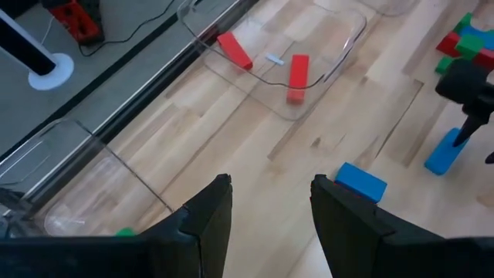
Q1. Which way in the image should the green block located at (468, 46) be dragged so it ends up nearer the red block located at (232, 49), left or right?
A1. left

Q2. If the red block located at (232, 49) were nudged slightly leftward in the image, would it get farther sideways from the blue block located at (357, 181)?
A2. yes

Q3. If pixels are streamed from the bottom row upward, does the green block located at (468, 46) arrive before the blue block located at (357, 181)?
A3. no

Q4. For the blue block located at (357, 181) to stay on its side of the gripper but get farther away, must it move left or right in the camera's view?
A4. right

Q5. From the viewpoint of someone looking out from the camera, is the green block located at (468, 46) on their left or right?
A5. right

